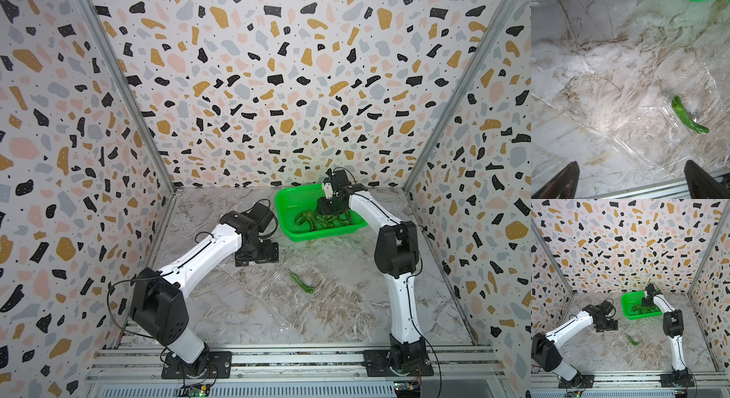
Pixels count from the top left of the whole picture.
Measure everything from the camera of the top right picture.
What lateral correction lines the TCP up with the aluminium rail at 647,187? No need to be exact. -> right by 4 cm
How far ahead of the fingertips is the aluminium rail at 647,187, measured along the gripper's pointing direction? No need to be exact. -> approximately 11 cm
